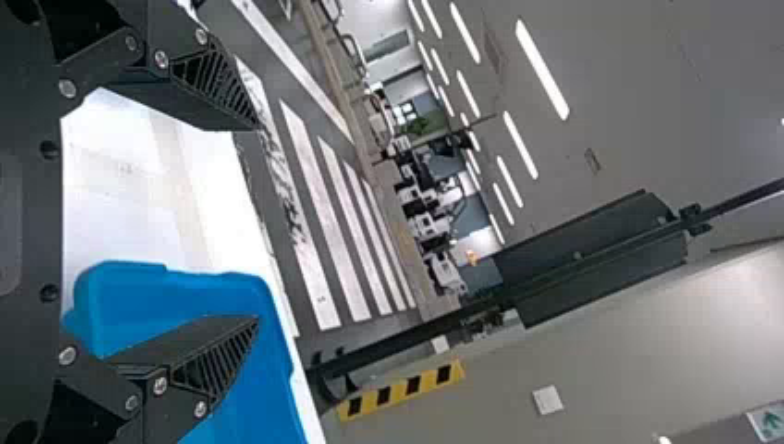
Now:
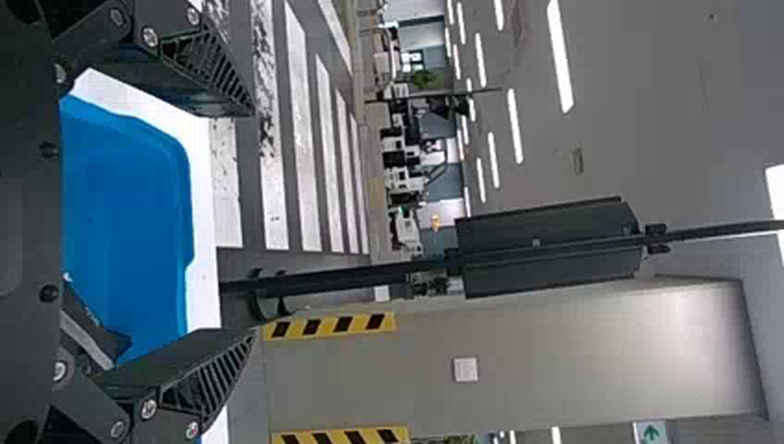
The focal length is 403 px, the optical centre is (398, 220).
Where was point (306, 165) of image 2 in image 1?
[335, 239]
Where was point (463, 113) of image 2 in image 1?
[467, 147]
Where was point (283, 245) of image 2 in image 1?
[335, 322]
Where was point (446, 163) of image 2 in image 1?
[465, 197]
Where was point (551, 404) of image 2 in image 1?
[647, 413]
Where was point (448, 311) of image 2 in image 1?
[511, 345]
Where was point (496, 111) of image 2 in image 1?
[498, 136]
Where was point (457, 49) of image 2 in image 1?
[443, 90]
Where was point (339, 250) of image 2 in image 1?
[387, 311]
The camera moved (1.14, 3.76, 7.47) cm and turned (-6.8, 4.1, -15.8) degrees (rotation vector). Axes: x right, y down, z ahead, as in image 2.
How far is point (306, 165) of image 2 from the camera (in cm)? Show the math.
Same point in image 1: (335, 239)
Lens distortion: small
Corrected for the turn = (335, 239) rotated by (6.8, -4.1, 15.8) degrees = (309, 169)
Parallax in y = 169 - 165 = 4 px, too small to triangulate
Depth ≈ 363.7 cm
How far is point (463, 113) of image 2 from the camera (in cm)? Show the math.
Same point in image 1: (467, 147)
Lens distortion: small
Corrected for the turn = (467, 147) rotated by (6.8, -4.1, 15.8) degrees = (463, 116)
Parallax in y = 116 - 113 = 3 px, too small to triangulate
Depth ≈ 697.8 cm
